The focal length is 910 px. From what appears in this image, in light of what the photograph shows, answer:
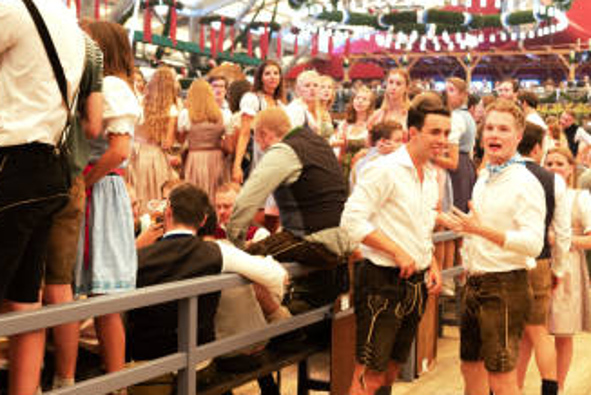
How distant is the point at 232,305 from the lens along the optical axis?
3.85 meters

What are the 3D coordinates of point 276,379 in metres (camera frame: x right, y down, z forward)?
(-0.10, 0.92, 4.62)

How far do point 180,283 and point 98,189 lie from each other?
440mm

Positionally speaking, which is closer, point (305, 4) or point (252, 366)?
point (252, 366)

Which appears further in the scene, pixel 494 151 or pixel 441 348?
pixel 441 348

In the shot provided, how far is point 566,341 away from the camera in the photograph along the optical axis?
16.5ft

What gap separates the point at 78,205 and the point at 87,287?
39 centimetres

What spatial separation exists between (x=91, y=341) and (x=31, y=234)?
3.64ft

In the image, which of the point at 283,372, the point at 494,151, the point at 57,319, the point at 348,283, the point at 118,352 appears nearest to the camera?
the point at 57,319

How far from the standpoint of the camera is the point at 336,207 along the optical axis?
14.0 feet

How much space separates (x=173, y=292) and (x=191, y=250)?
1.76 ft

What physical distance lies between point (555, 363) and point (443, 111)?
192cm

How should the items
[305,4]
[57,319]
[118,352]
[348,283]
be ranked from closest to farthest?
1. [57,319]
2. [118,352]
3. [348,283]
4. [305,4]

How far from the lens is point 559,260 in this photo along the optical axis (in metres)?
4.40

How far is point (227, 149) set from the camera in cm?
589

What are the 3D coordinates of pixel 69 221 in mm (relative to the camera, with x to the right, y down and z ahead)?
(-709, 77, 2848)

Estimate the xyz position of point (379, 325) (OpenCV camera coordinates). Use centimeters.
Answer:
(32, 48, 345)

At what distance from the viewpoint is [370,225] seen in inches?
134

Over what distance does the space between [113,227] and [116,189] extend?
134mm

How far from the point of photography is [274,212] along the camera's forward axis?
547 centimetres

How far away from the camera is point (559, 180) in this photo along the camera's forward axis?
4.26 metres

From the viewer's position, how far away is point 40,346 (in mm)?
2650

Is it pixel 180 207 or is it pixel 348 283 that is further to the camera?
pixel 348 283
